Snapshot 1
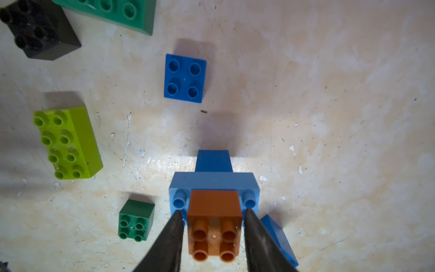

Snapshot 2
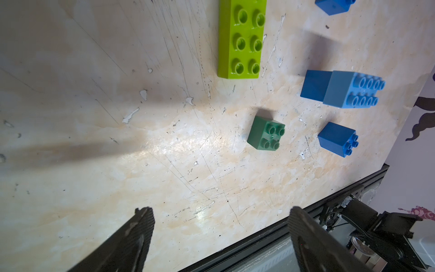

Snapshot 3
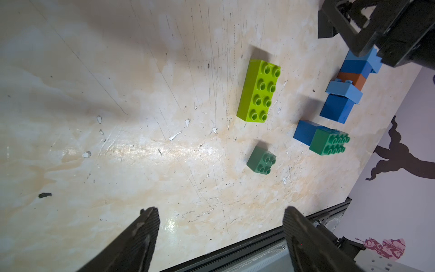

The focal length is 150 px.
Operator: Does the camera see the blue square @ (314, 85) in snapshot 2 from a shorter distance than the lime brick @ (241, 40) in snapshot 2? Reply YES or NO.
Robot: NO
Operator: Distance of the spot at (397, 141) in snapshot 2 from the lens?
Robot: around 54.6 cm
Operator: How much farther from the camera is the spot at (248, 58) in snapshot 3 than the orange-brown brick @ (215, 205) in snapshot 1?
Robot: 8.0 cm
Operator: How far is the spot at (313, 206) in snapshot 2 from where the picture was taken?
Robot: around 35.0 cm
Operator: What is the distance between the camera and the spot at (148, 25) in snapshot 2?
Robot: around 10.2 cm
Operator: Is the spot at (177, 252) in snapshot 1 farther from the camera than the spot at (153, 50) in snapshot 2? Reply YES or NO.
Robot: NO
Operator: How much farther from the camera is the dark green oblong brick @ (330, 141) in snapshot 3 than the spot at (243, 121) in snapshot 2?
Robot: 4.1 cm
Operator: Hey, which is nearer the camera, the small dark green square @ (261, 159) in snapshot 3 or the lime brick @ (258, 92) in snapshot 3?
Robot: the lime brick
